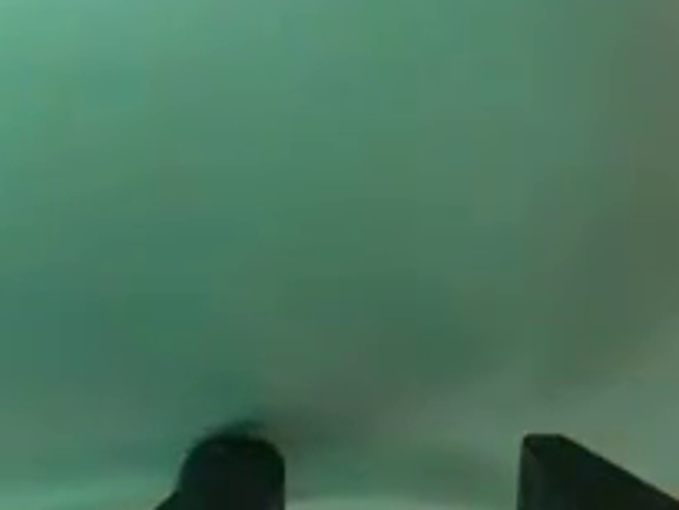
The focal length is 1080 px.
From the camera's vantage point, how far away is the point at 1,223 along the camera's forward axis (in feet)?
0.286

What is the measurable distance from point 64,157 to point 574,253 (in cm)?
5.2

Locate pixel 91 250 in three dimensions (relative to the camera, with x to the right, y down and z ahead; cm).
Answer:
(-2.1, 0.0, 9.1)

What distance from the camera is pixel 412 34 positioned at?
0.299ft

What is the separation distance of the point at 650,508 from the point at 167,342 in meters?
0.044

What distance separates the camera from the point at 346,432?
109mm

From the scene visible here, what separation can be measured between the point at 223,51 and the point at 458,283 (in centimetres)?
3.4

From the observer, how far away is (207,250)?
0.309 feet

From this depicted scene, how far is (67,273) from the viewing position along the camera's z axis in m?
0.091

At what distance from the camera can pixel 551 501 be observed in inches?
3.70

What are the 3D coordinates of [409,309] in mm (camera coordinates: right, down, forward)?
(7, 5, 105)

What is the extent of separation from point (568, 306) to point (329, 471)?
3.0cm

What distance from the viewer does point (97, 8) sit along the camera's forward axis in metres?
0.082

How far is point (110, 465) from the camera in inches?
3.92

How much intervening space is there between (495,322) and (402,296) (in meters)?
0.012

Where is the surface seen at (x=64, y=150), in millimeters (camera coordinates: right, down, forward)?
(-22, -8, 86)

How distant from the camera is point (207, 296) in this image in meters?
0.096

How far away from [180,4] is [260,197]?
0.018 metres
